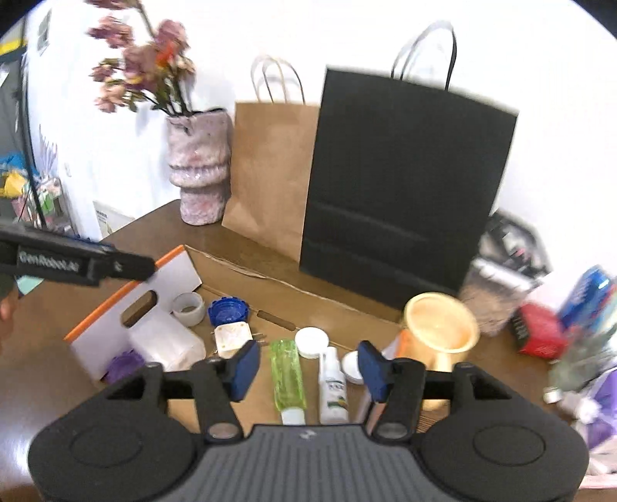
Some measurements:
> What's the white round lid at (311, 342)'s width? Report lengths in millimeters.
41 mm, roughly.
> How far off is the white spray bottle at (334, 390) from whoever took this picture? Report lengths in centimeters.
Estimated at 28.6 cm.
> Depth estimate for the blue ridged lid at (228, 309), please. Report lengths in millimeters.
About 371 mm from the camera.
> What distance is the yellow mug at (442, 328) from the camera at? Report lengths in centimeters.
Roughly 33.0 cm.
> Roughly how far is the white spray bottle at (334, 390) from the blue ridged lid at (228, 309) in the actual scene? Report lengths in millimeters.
Around 176 mm.
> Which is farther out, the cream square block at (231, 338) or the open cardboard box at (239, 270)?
It would be the open cardboard box.
